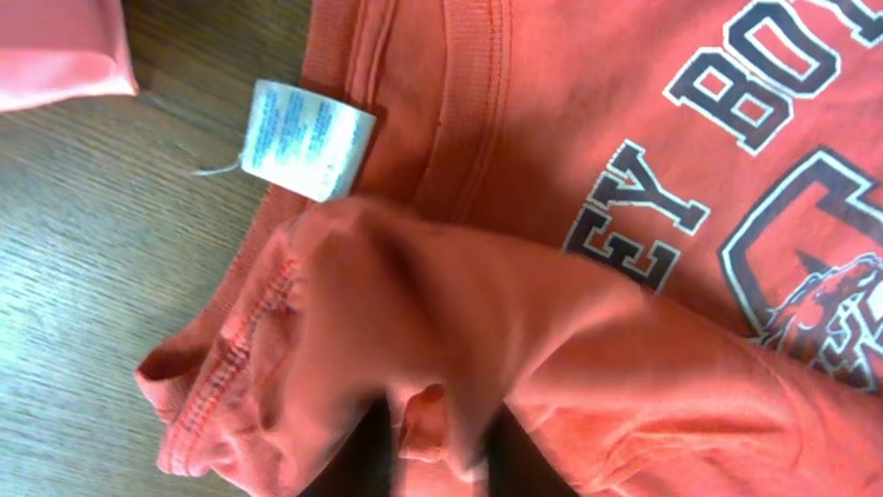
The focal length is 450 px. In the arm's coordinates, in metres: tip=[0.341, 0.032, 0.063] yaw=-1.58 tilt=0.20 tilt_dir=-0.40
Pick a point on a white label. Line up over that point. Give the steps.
White label: at (308, 137)
Where the gripper would land: (425, 288)
Error right in the image ≈ -0.037 m
Error up in the image ≈ 0.054 m
Image right, in the arm's axes = (cos(yaw), sin(yaw)) = (cos(-1.58), sin(-1.58)) = (-0.009, -1.000)
Image up, in the arm's axes = (-sin(yaw), cos(yaw)) = (1.000, -0.009)
Move = error right × image right + error up × image up = -0.037 × (-0.009, -1.000) + 0.054 × (1.000, -0.009) = (0.054, 0.037) m
New position = tip + move = (0.341, 0.032) + (0.054, 0.037) = (0.395, 0.069) m
Length of the move = √(0.054² + 0.037²) = 0.065 m
Lined up before the move (within 0.02 m)? 0.065 ≥ 0.02, so no
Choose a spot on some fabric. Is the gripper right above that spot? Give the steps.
Fabric: at (65, 61)
Where the gripper would land: (425, 288)
Error right in the image ≈ -0.092 m
Error up in the image ≈ 0.073 m
Image right, in the arm's axes = (cos(yaw), sin(yaw)) = (cos(-1.58), sin(-1.58)) = (-0.009, -1.000)
Image up, in the arm's axes = (-sin(yaw), cos(yaw)) = (1.000, -0.009)
Move = error right × image right + error up × image up = -0.092 × (-0.009, -1.000) + 0.073 × (1.000, -0.009) = (0.074, 0.091) m
New position = tip + move = (0.341, 0.032) + (0.074, 0.091) = (0.415, 0.123) m
Length of the move = √(0.074² + 0.091²) = 0.117 m
Lined up (within 0.02 m)? 0.117 ≥ 0.02, so no
